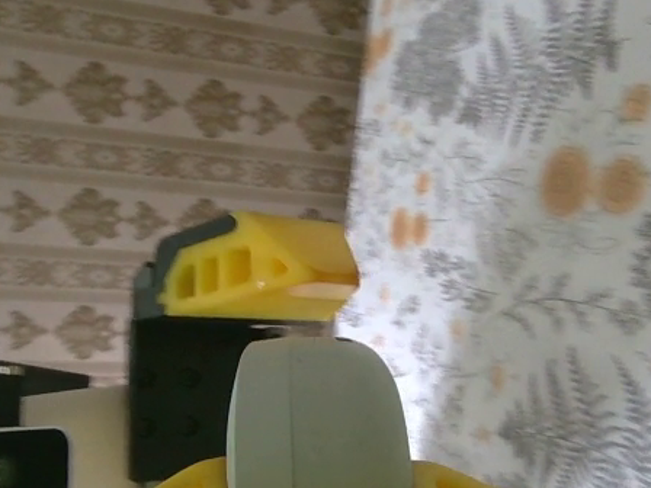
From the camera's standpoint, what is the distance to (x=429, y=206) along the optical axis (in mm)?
477

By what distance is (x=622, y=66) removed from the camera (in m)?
0.291

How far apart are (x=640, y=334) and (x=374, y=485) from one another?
235mm

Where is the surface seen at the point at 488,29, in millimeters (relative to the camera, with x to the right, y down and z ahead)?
(115, -151, 411)

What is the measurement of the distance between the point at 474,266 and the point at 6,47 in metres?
0.552

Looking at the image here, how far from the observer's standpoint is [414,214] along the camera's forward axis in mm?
503

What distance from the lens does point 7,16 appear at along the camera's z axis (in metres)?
0.616

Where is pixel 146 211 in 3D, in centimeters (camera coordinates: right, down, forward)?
(-21.7, -3.9, 68.3)

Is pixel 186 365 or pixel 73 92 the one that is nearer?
pixel 186 365

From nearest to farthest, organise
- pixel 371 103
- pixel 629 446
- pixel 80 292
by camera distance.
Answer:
pixel 629 446
pixel 371 103
pixel 80 292

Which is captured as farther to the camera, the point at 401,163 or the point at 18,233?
the point at 18,233

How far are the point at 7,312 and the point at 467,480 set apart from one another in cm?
69.6

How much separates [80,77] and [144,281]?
545 mm

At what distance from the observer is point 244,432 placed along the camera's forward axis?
0.258ft

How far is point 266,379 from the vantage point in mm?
85

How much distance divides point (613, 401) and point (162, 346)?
0.220m

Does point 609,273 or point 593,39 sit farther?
point 593,39

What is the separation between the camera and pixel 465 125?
0.433 m

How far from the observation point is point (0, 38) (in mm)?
617

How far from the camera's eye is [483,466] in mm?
374

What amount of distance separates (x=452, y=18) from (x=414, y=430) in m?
0.338

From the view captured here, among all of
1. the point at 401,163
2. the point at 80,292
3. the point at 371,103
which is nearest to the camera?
the point at 401,163

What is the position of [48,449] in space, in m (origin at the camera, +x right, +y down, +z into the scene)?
(-0.079, 0.058, 0.155)
